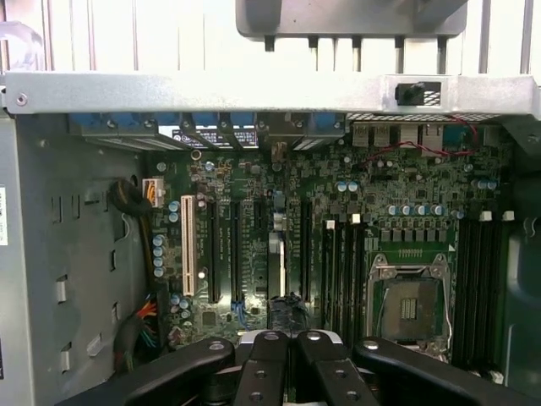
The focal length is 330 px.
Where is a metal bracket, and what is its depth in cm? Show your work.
Position in the image: (271, 17)
Opposite edges: (236, 18), (466, 18)
Apparent size = 466 - 236 = 230 px
Real size ~ 20.8 cm
Distance = focal length * real size / apparent size = 330 * 20.8 / 230 = 29.8 cm
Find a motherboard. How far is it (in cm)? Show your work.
Position in the image: (344, 226)
Opposite edges: (153, 239), (475, 242)
Apparent size = sqrt((475 - 153)**2 + (242 - 239)**2) = 322 px
Real size ~ 28.5 cm
Distance = focal length * real size / apparent size = 330 * 28.5 / 322 = 29.2 cm
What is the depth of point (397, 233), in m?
0.294
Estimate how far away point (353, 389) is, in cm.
7.6
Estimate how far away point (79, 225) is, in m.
0.192
